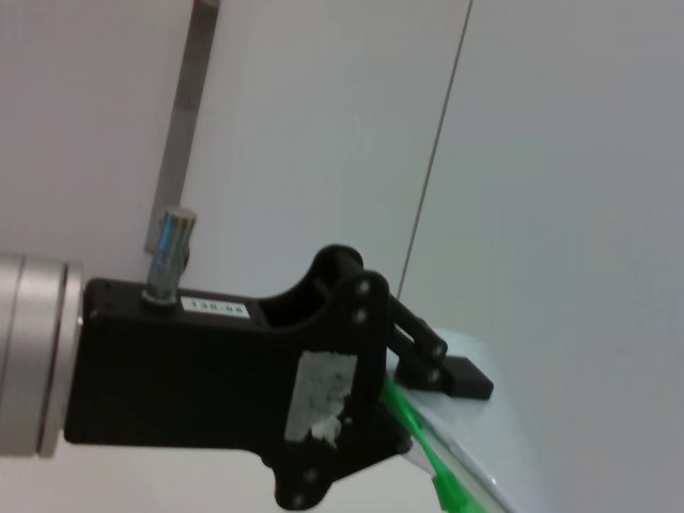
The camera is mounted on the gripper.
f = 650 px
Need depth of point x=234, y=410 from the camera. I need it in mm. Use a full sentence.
The camera sees point x=234, y=410 at a depth of 157 mm.
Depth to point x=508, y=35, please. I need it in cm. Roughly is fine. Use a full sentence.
Measured from the camera, point x=508, y=35 is 54 cm away.
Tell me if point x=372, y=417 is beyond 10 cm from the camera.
Yes.
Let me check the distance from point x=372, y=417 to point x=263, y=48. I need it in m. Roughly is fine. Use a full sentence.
The segment joining point x=372, y=417 and point x=263, y=48 has a length of 0.64 m.
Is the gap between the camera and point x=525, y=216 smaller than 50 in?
Yes.
